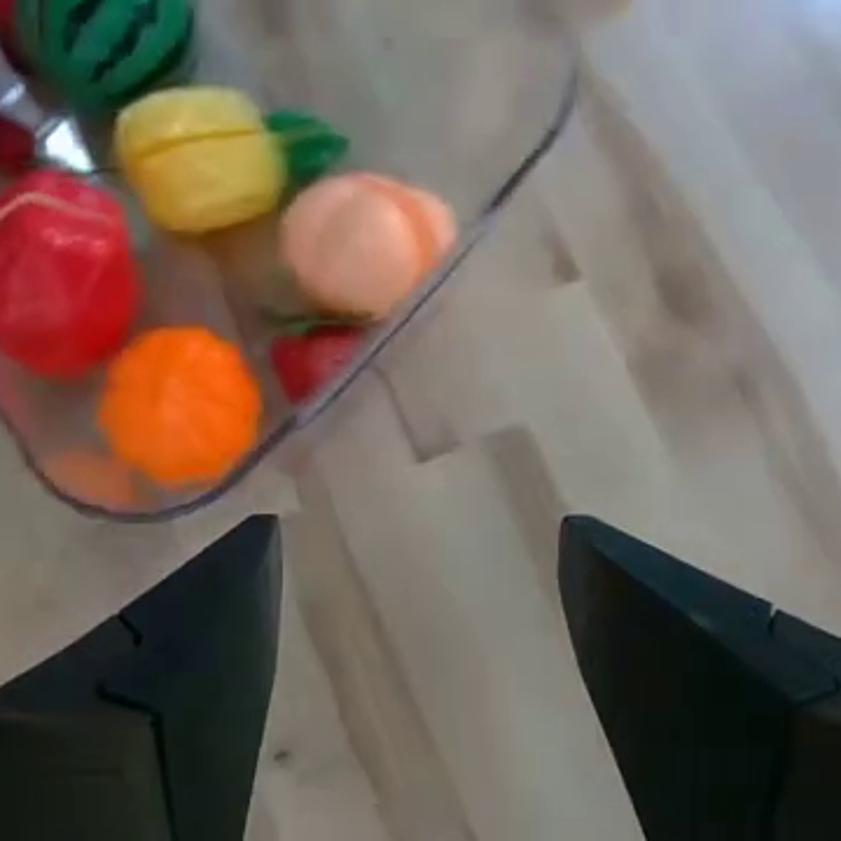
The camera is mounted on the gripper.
- Which of the striped melon at pixel (103,45) and the red fruit at pixel (47,269) is the more distant one from the gripper's fingertips?
- the striped melon
- Does the orange at pixel (181,405) lie to the left of the gripper? Return a boolean.
- true
- Is the yellow fruit at pixel (197,150) sitting left or right of the red fruit at pixel (47,269) in the photo?
- right
- With the striped melon at pixel (103,45) as the reference, is the orange at pixel (181,405) down or up on screen?
- down
- With the orange at pixel (181,405) as the reference, is the yellow fruit at pixel (197,150) down or up on screen?
- up
